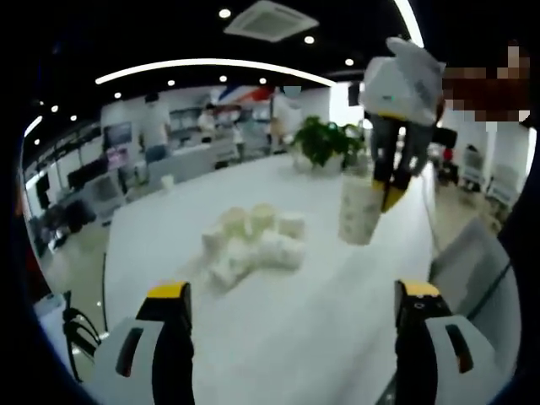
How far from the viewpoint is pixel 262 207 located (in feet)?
1.445

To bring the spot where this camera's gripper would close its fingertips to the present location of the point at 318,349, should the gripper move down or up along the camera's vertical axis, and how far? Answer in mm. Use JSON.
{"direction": "down", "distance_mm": 162}

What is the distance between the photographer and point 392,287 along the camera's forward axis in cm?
29.2

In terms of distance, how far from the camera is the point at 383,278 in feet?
1.047

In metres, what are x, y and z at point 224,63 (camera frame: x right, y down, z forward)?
(-1.341, -3.051, 2.729)

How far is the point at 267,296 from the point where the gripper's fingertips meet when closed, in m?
0.215

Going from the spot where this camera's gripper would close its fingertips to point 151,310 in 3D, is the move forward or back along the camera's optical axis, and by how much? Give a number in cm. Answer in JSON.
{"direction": "back", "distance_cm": 6.4}

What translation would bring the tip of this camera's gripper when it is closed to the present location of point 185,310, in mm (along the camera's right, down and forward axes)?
(-53, 6, -50)

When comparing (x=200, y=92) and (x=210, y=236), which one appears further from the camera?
(x=200, y=92)

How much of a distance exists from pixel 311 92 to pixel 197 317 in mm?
6246

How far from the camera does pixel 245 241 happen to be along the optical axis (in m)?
0.353

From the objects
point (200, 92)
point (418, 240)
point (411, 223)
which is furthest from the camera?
point (200, 92)

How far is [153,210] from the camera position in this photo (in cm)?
63.8

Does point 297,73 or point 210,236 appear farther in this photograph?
point 297,73

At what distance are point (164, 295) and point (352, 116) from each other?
5604 millimetres

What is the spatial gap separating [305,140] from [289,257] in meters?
0.692

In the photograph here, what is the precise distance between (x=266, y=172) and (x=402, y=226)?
2.528ft

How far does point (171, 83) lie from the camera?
124.10 inches

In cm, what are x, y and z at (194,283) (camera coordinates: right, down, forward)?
(-19.9, 16.2, 32.0)

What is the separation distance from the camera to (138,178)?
202.6cm

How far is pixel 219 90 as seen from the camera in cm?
411.8

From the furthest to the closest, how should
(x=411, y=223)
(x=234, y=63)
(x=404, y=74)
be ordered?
1. (x=234, y=63)
2. (x=411, y=223)
3. (x=404, y=74)

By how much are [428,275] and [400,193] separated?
0.274 metres

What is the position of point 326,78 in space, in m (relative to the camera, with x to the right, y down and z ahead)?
(1.161, -3.948, 4.365)

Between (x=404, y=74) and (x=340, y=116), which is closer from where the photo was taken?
(x=404, y=74)

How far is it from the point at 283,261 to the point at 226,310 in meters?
0.149

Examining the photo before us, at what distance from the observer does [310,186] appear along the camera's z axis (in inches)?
31.43
